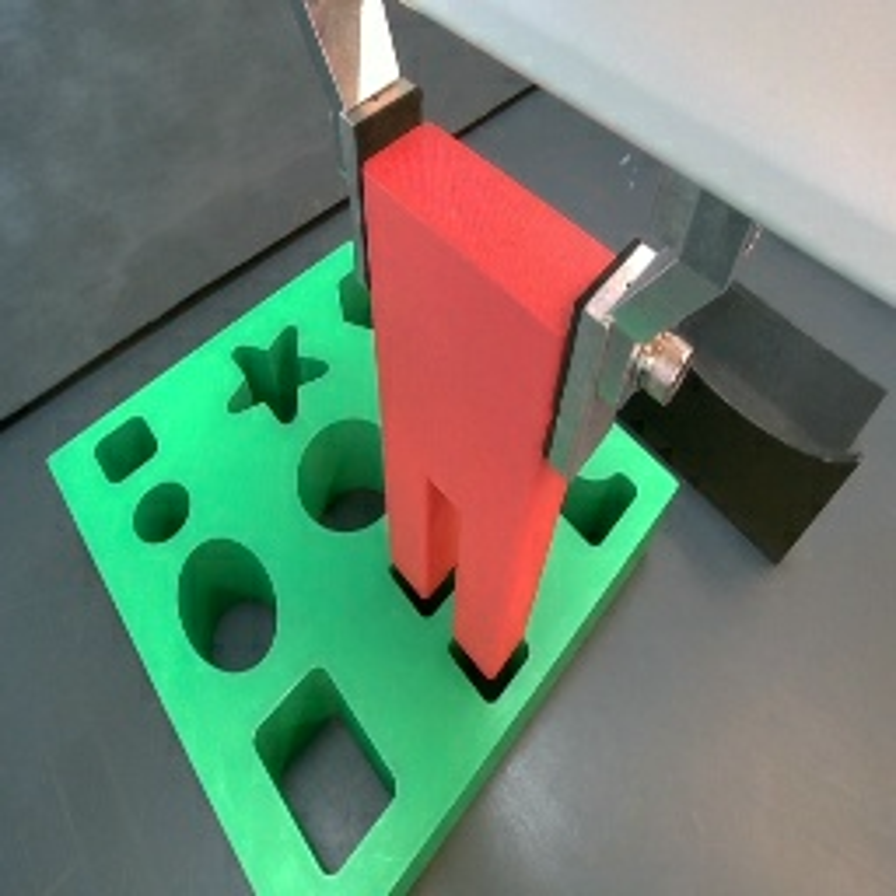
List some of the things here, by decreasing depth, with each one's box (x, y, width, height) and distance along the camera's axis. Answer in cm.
1. black curved block: [620, 284, 266, 280]; 34.9 cm
2. green shape sorter board: [49, 248, 627, 648]; 26.6 cm

